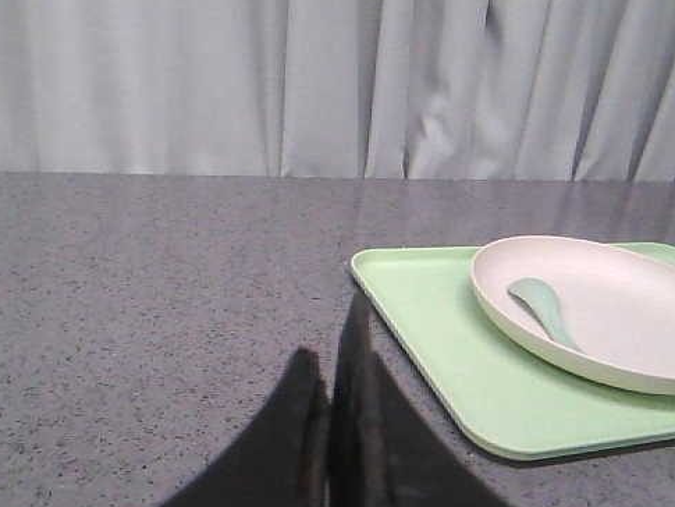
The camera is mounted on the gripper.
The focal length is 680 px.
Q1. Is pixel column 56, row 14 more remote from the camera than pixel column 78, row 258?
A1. yep

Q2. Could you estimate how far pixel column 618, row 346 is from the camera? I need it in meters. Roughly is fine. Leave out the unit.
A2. 0.53

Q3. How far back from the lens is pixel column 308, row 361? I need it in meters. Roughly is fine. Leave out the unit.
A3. 0.12

